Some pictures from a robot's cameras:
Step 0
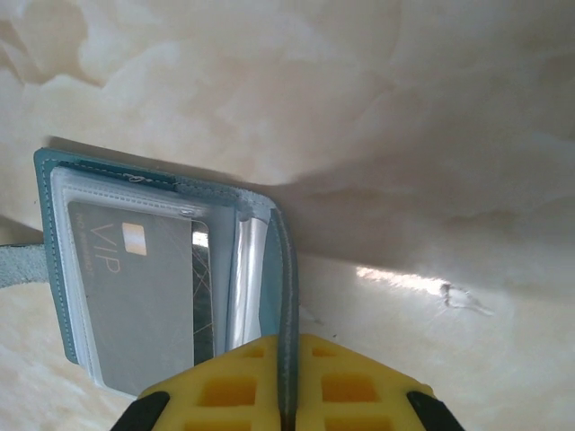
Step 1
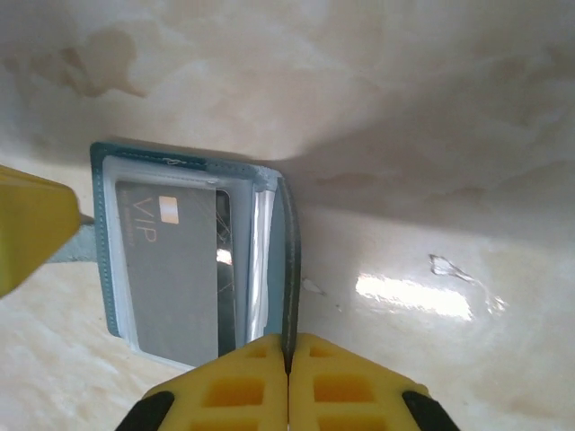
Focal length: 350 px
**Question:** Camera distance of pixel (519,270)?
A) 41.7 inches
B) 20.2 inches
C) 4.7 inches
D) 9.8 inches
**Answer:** C) 4.7 inches

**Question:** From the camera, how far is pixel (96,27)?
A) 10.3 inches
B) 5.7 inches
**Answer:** B) 5.7 inches

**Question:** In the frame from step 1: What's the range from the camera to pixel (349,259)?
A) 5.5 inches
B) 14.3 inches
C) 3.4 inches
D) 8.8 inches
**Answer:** A) 5.5 inches

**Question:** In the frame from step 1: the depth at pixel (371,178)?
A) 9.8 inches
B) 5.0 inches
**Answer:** B) 5.0 inches

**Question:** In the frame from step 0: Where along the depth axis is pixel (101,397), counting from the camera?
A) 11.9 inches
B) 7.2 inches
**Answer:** B) 7.2 inches

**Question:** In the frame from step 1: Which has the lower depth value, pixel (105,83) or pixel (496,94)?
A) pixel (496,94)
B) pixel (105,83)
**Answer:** A) pixel (496,94)

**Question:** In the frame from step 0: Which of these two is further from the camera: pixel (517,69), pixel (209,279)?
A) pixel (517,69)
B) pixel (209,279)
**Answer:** B) pixel (209,279)

